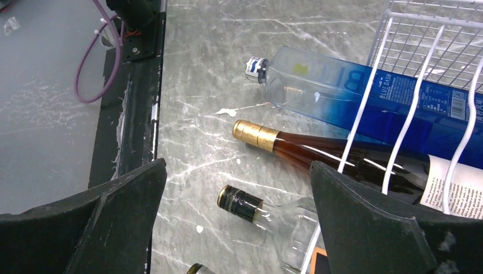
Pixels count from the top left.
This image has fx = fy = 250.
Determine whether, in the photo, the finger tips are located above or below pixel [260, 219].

above

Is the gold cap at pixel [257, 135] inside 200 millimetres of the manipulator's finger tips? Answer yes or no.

yes

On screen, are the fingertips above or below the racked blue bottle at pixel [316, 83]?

below

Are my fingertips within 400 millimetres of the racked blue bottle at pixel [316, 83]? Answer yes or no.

yes

